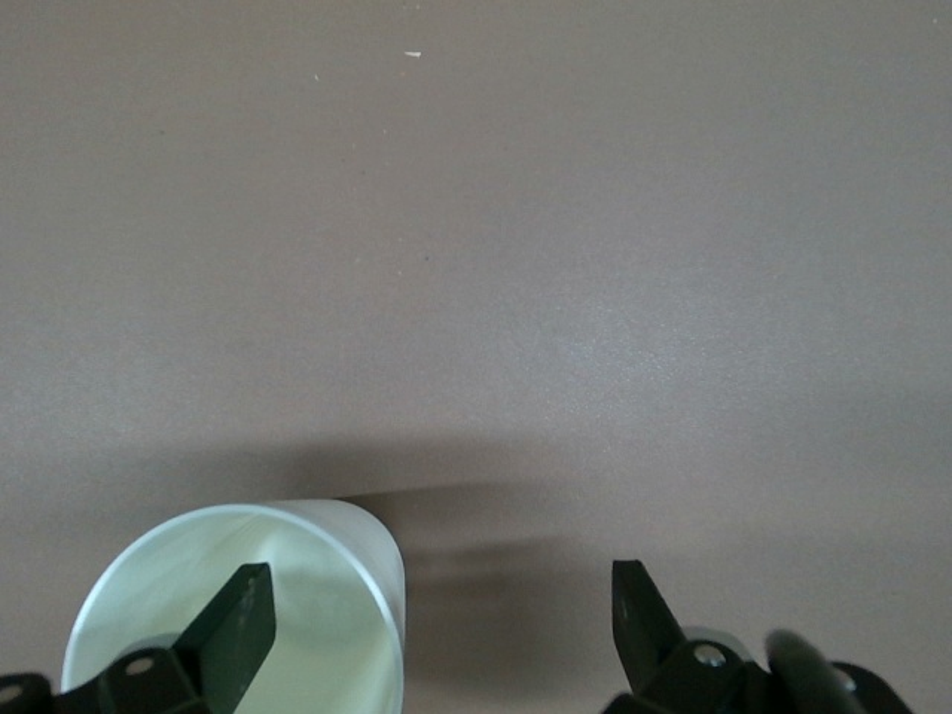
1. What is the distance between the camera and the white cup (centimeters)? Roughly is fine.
Somewhere near 20 cm.
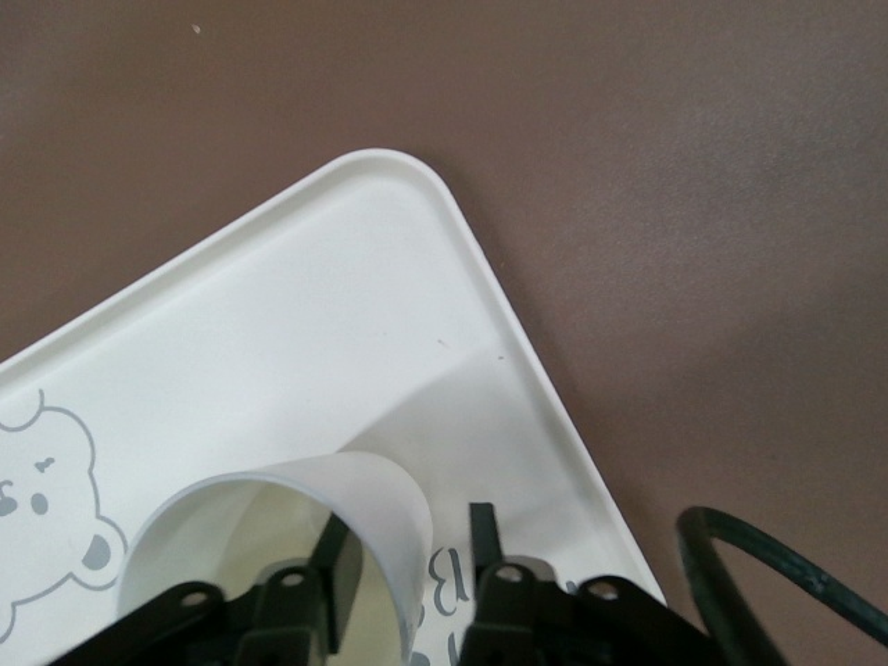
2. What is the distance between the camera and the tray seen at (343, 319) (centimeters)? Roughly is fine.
Somewhere near 21 cm.
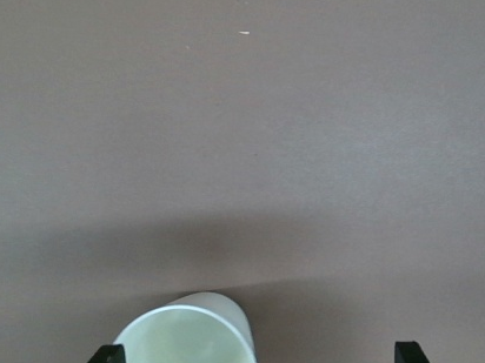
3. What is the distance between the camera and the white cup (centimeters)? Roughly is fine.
Somewhere near 30 cm.
